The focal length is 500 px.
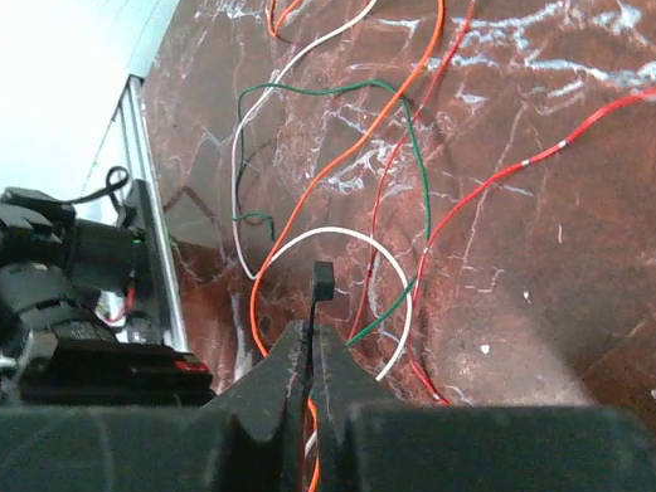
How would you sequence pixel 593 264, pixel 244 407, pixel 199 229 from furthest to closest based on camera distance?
pixel 199 229 > pixel 593 264 > pixel 244 407

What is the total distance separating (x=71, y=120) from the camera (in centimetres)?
67.4

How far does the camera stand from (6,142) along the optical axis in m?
0.665

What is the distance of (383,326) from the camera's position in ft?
0.725

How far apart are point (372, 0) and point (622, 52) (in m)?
0.152

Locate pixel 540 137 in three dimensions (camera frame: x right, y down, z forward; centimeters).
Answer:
(7.7, -3.9, 18.2)

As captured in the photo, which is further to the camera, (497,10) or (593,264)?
(497,10)

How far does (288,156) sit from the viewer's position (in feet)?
1.026

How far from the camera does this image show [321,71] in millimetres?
303

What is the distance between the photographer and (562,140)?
0.576ft

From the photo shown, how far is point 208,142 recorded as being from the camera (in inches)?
16.44

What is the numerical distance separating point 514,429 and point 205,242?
36.5 centimetres

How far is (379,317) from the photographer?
223mm

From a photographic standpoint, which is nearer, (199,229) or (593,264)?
(593,264)

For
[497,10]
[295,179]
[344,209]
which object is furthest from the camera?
[295,179]

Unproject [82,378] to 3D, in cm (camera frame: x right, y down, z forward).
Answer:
(-10.6, 5.7, 20.7)

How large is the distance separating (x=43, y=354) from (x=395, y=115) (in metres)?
0.189

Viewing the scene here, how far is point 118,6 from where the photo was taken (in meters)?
0.597

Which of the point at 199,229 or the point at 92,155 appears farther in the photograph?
the point at 92,155

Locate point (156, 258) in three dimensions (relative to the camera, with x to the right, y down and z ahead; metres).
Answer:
(-0.154, 0.011, 0.440)

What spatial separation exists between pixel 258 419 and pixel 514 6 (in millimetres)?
198

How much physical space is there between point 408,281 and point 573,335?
0.073 meters

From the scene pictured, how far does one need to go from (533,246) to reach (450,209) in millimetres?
41
